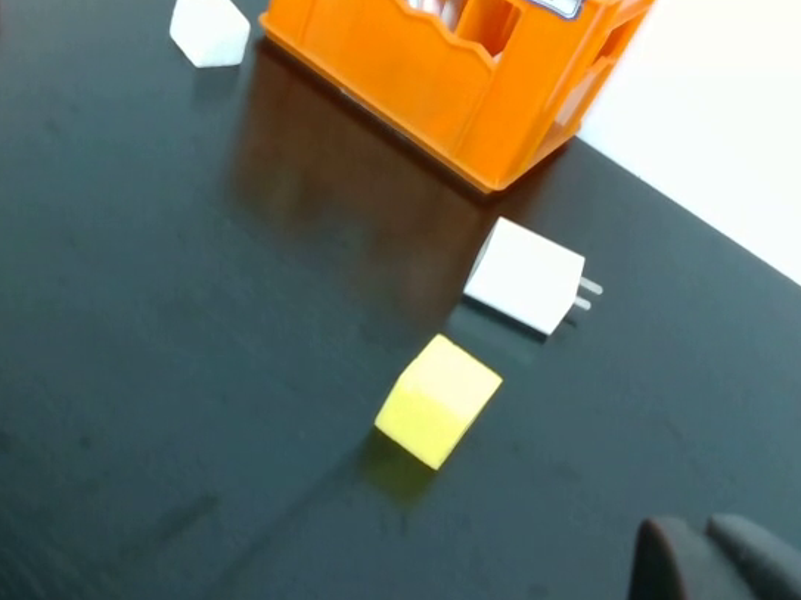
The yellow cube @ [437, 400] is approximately 3.7 cm in width.
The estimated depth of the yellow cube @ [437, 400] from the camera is 37.8 cm.
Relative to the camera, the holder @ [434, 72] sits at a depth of 54.4 cm.
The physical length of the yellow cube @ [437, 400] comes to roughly 5.1 cm.
